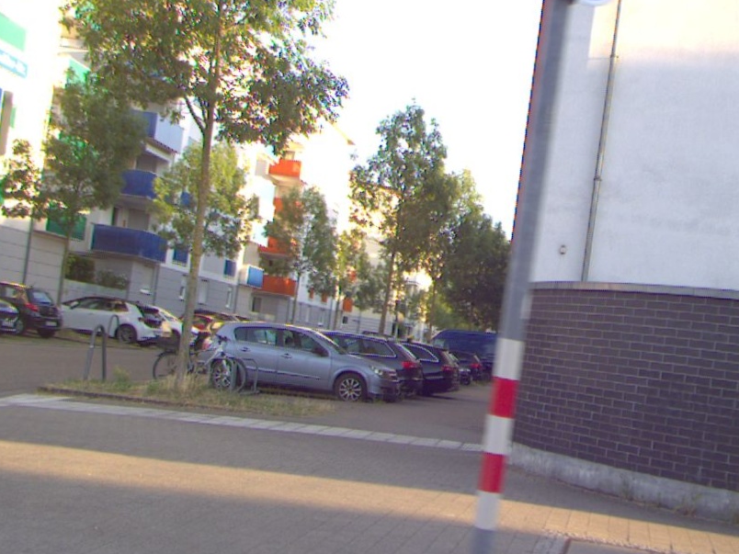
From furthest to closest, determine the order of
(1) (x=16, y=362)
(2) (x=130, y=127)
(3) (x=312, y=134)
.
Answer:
1. (2) (x=130, y=127)
2. (1) (x=16, y=362)
3. (3) (x=312, y=134)

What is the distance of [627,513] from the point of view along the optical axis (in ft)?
25.3

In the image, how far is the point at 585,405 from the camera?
8.69 m

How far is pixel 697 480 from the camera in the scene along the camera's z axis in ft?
25.3

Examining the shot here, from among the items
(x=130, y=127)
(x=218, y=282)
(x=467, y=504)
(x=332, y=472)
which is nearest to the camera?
(x=467, y=504)

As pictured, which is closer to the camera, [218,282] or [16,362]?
[16,362]

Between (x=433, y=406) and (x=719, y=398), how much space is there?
1299cm

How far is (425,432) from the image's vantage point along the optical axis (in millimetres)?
13438

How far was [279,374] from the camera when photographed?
61.4 feet

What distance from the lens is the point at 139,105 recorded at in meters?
14.5

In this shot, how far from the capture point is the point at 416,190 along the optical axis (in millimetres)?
28816

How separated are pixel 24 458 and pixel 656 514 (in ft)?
18.7

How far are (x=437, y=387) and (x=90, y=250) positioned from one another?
29.1 m

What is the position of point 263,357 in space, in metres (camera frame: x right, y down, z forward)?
(-2.07, 1.60, 18.84)

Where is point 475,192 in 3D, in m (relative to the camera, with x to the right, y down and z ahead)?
(4.64, -3.48, 39.17)

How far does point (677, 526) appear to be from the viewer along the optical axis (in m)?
7.33

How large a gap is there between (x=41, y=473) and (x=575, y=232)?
9702mm

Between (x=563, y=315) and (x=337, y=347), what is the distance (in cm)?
1358

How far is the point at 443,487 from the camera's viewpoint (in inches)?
328

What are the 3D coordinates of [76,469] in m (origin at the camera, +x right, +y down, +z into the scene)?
(-2.48, 1.62, 8.17)

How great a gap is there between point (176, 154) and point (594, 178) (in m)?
37.6

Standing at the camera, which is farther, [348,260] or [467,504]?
[348,260]
